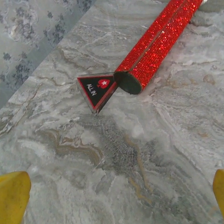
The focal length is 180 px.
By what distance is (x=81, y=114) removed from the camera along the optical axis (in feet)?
0.714

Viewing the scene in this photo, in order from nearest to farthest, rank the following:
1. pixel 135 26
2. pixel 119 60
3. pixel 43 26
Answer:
1. pixel 119 60
2. pixel 135 26
3. pixel 43 26

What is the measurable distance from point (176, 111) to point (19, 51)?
0.266 m

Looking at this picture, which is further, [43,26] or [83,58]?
[43,26]

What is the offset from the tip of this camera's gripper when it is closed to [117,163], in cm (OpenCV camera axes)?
(0.1, 1.6, 8.7)

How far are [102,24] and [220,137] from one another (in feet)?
0.823

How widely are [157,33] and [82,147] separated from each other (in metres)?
0.155

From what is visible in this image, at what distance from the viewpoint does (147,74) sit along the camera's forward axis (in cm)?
20.1

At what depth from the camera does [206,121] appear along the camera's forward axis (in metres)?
0.187

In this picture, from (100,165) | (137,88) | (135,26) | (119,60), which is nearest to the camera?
(100,165)

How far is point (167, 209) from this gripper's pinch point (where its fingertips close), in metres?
0.087

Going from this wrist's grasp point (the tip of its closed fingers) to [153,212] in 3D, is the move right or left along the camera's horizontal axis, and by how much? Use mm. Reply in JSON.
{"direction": "right", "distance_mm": 31}

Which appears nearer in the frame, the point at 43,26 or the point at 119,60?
the point at 119,60

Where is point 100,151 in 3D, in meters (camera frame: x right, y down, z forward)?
(-0.012, 0.040, 0.190)

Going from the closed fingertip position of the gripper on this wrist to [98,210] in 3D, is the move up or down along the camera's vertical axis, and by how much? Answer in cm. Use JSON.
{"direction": "down", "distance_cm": 5.1}

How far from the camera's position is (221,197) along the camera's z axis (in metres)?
0.084

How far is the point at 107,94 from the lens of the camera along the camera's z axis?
0.714 feet

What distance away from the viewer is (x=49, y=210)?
0.167m

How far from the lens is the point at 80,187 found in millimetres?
174

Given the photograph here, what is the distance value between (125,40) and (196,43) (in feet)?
0.335

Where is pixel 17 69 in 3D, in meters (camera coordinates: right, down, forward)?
(-0.158, -0.071, 0.311)

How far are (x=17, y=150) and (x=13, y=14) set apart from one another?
0.206 metres

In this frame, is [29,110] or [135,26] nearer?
[29,110]

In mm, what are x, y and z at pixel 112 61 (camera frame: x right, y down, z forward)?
(1, -72, 258)

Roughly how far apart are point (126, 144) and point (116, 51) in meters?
0.145

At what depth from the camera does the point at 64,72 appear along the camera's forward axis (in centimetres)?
26.2

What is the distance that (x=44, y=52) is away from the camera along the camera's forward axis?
348mm
